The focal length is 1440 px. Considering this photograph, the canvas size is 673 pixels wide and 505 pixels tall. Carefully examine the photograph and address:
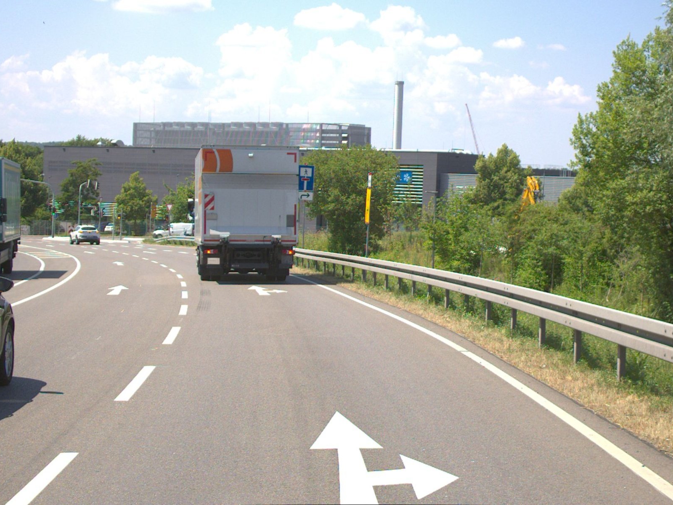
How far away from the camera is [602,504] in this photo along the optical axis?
26.5ft

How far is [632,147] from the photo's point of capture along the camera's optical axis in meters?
40.0

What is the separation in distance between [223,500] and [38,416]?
13.1 feet

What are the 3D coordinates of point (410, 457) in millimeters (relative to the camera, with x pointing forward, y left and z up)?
(9711, -501, -1369)

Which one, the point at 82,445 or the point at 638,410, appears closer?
the point at 82,445

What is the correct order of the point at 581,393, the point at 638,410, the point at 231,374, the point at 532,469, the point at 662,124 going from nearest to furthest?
the point at 532,469, the point at 638,410, the point at 581,393, the point at 231,374, the point at 662,124

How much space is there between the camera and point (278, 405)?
40.6 ft

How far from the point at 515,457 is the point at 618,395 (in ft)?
11.9

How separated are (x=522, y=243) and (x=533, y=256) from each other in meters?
1.02

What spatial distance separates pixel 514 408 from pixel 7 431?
4.28 metres

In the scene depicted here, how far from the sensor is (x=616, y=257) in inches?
2156

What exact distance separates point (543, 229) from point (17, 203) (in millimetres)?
28106

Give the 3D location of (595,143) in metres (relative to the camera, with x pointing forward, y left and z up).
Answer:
(39.66, -7.15, 2.99)

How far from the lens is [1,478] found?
875 centimetres

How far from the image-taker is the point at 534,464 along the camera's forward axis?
9.30 meters

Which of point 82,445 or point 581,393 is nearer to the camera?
point 82,445

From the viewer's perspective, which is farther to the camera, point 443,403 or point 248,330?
point 248,330

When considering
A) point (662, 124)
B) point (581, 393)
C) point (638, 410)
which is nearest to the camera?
point (638, 410)

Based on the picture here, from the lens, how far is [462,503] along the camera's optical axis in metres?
8.05

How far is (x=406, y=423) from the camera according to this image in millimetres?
11199

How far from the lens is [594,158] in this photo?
134 ft

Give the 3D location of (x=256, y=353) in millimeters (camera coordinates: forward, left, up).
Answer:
(17148, 954, -1192)

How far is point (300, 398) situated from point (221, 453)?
3.15 meters
